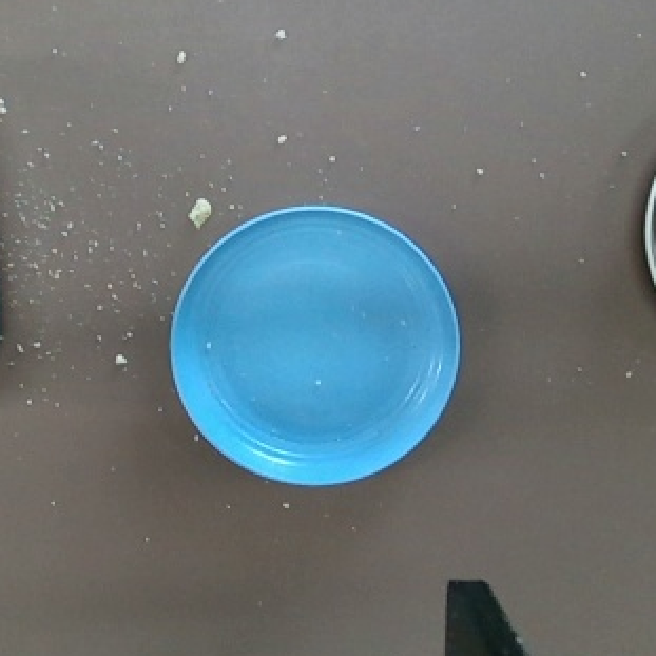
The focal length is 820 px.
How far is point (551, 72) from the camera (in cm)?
54.5
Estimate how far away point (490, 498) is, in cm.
60.2
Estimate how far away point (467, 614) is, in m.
0.14
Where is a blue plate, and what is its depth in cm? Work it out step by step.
Pixel: (317, 328)
Edges: (171, 345), (458, 345)
Size in pixels = 458 − 171 = 287 px
Real size ≈ 19.8 cm
Distance = focal length × real size / size in pixels = 820 × 19.8 / 287 = 56.6 cm
